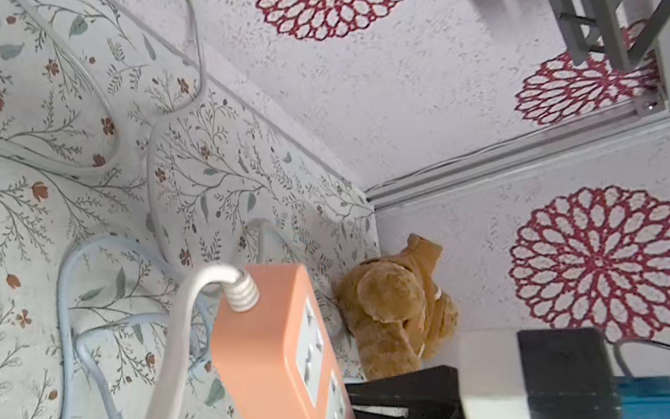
* **estimated depth of point 105,395 (inches):** 14
* **point 397,159 distance to camera (inches):** 38
* **distance from point 635,92 to point 318,337 (inches):** 31
* **point 56,409 distance from point 199,157 (inches):** 11
